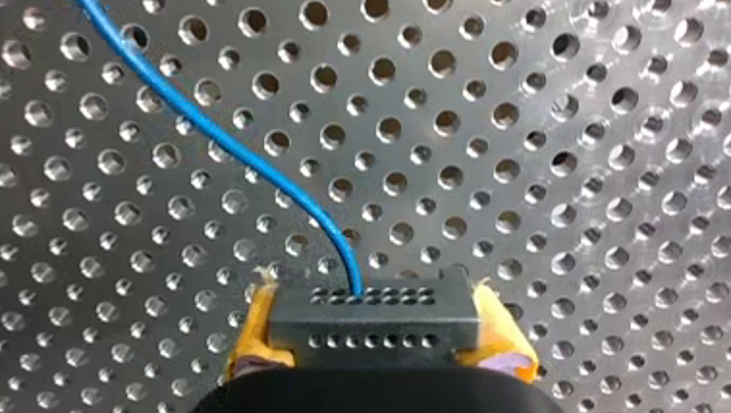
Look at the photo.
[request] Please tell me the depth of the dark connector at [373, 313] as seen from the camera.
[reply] 4.4 in
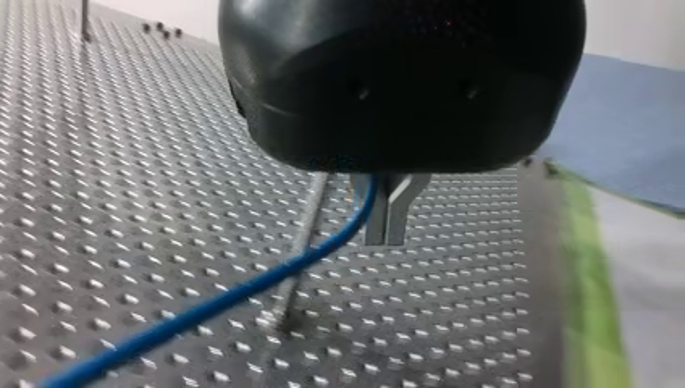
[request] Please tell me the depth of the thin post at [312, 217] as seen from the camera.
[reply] 8.7 in
